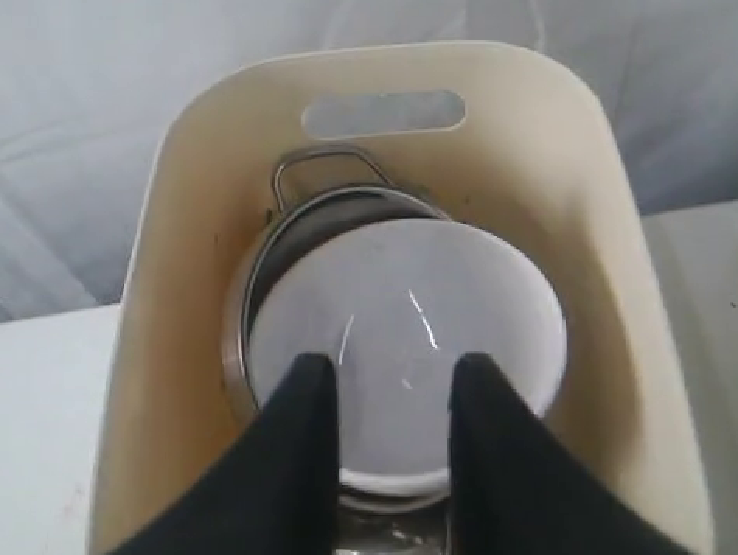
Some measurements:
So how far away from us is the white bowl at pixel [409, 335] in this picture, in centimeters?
27.0 cm.
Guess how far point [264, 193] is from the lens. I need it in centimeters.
38.0 cm.
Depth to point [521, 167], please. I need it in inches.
14.1 in.
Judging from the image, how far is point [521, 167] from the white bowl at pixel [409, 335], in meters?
0.129 m.
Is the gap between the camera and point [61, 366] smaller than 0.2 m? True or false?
False.
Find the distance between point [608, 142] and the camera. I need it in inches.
11.2 in.
